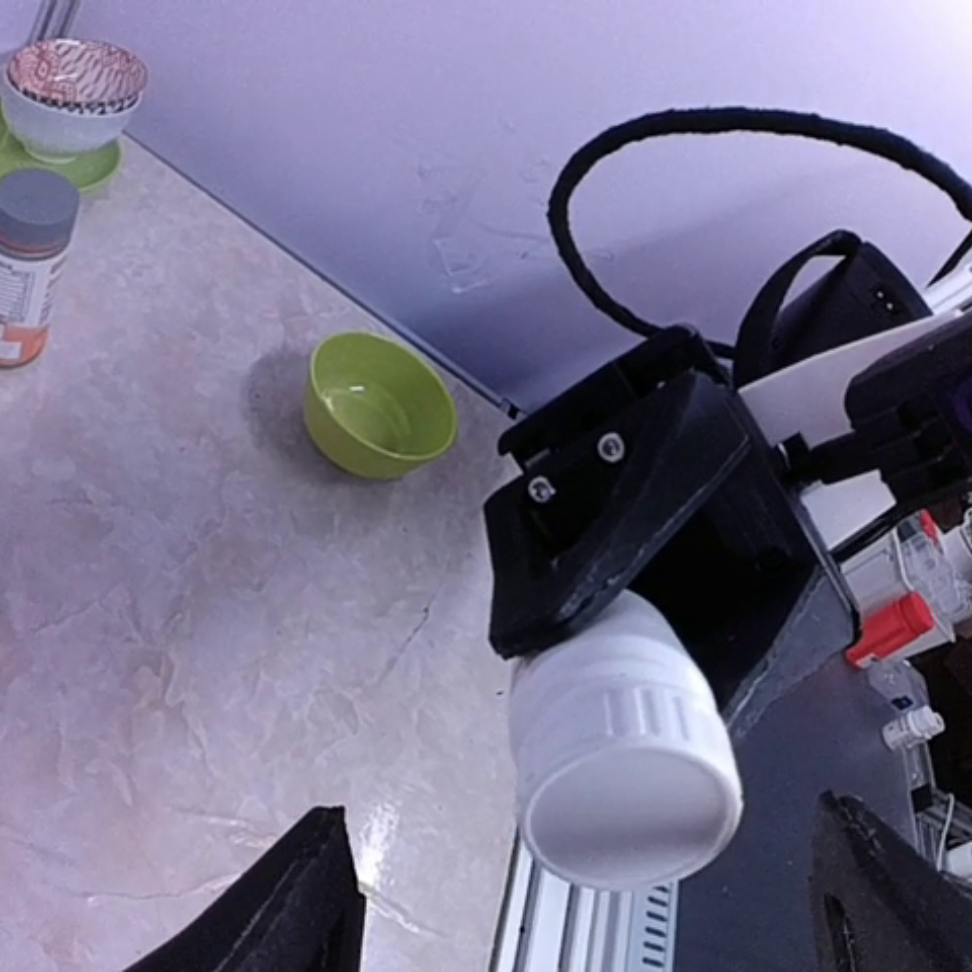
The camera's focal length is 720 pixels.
Q1. To centre the bottle at (x=31, y=221) by trimming the frame, which side should I trim, left or right?
A1. Right.

Q2. Sliding the camera sideways to get the bottle at (x=31, y=221) out of the shot quickest, which way should it move, left or right?
A2. Right.

